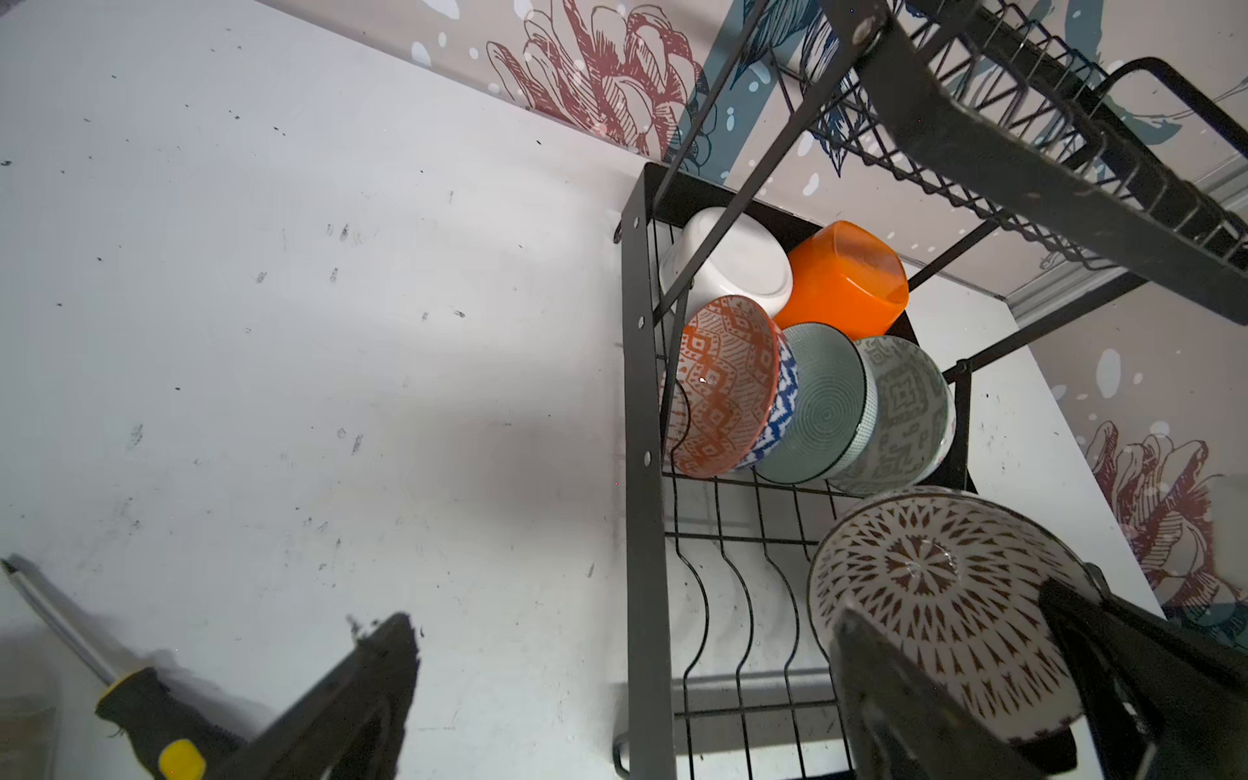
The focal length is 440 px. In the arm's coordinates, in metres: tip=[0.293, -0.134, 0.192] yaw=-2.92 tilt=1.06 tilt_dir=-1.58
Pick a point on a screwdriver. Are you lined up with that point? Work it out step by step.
Screwdriver: at (135, 702)
Going straight down, the gripper lands at: (490, 654)
Gap right in the picture ≈ -0.138 m
Gap up in the picture ≈ -0.016 m
Picture right, in the arm's axes = (cos(yaw), sin(yaw)) = (cos(-2.92), sin(-2.92)) = (-0.976, -0.220)
Picture up, in the arm's axes = (-sin(yaw), cos(yaw)) = (0.220, -0.976)
Move = gap right × picture right + gap up × picture up = -0.138 × (-0.976, -0.220) + (-0.016) × (0.220, -0.976) = (0.131, 0.046) m
New position = tip + move = (0.293, -0.134) + (0.131, 0.046) = (0.424, -0.088) m
Length of the move = √(0.131² + 0.046²) = 0.139 m
Lined up (within 0.02 m)? 0.139 ≥ 0.02, so no
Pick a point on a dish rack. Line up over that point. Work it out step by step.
Dish rack: at (642, 439)
Going straight down, the gripper lands at: (490, 654)
Gap right in the picture ≈ 0.069 m
Gap up in the picture ≈ 0.106 m
Picture right, in the arm's axes = (cos(yaw), sin(yaw)) = (cos(-2.92), sin(-2.92)) = (-0.976, -0.220)
Picture up, in the arm's axes = (-sin(yaw), cos(yaw)) = (0.220, -0.976)
Move = gap right × picture right + gap up × picture up = 0.069 × (-0.976, -0.220) + 0.106 × (0.220, -0.976) = (-0.044, -0.119) m
New position = tip + move = (0.293, -0.134) + (-0.044, -0.119) = (0.249, -0.253) m
Length of the move = √((-0.044)² + (-0.119)²) = 0.127 m
Lined up to begin with (within 0.02 m)? 0.127 ≥ 0.02, so no
